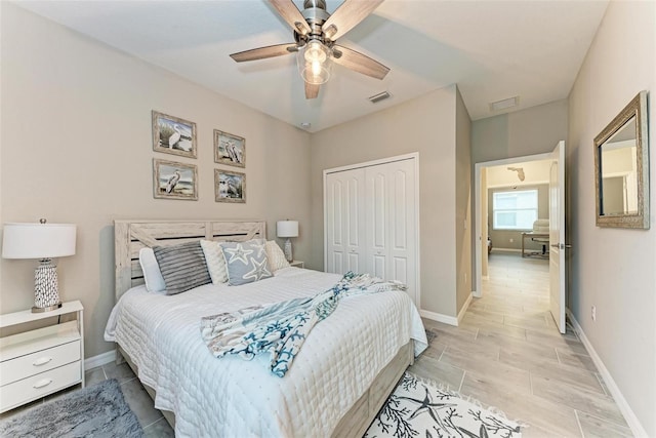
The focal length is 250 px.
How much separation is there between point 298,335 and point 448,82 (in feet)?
10.0

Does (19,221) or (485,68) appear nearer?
(19,221)

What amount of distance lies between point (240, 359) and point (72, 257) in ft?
6.66

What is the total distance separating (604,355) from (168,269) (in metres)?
3.57

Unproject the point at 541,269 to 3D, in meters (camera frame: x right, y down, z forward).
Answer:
(5.18, 1.22, 6.06)

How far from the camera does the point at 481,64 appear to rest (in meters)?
2.50

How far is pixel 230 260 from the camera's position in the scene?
93.3 inches

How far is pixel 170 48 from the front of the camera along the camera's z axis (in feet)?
7.50

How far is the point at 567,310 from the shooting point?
125 inches

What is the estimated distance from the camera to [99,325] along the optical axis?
7.22 ft

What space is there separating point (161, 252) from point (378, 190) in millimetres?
2659

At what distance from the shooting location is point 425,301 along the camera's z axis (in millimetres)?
3176

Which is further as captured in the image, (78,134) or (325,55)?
(78,134)

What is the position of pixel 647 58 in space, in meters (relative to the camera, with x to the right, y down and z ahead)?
(1.74, -0.87, 1.36)

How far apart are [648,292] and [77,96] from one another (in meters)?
4.20

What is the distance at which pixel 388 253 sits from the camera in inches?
136

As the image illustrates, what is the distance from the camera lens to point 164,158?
2.62 m

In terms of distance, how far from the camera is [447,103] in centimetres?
292

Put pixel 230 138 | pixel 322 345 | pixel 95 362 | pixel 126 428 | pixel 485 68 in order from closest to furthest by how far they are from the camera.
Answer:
pixel 322 345
pixel 126 428
pixel 95 362
pixel 485 68
pixel 230 138

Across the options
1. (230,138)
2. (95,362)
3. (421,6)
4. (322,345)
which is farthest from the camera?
(230,138)

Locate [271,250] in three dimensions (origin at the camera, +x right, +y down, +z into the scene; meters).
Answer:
(-0.69, 0.38, 3.01)

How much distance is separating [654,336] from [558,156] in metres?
2.13

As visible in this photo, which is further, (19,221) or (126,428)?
(19,221)
